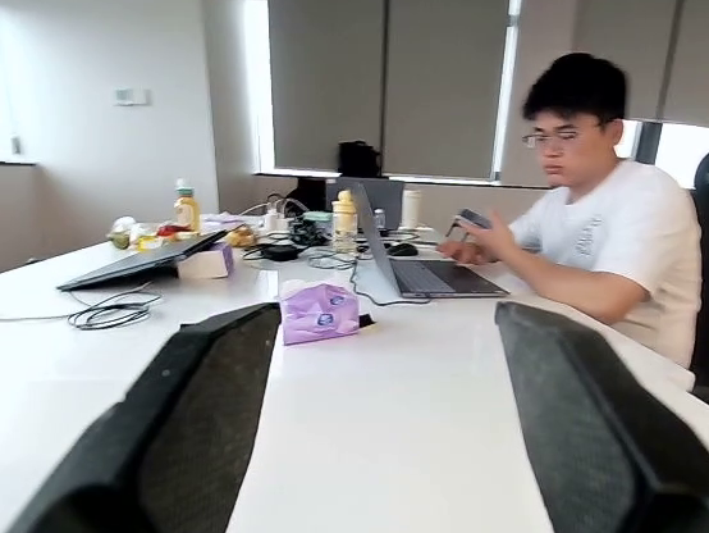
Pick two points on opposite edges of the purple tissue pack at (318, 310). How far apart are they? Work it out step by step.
Physical size ~ 7.8 cm
Endpoints: (315, 284), (323, 339)
Size in the image = sqrt((323 - 315)**2 + (339 - 284)**2) = 56 px
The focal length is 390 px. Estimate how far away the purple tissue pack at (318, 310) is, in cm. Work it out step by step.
Distance = focal length * physical size / size in the image = 390 * 7.8 / 56 = 54.3 cm
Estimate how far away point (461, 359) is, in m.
0.520
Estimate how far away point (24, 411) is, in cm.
35.8
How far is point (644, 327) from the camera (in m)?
0.823
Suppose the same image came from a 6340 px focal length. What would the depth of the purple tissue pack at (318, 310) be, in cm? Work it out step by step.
Distance = focal length * physical size / size in the image = 6340 * 7.8 / 56 = 883.1 cm
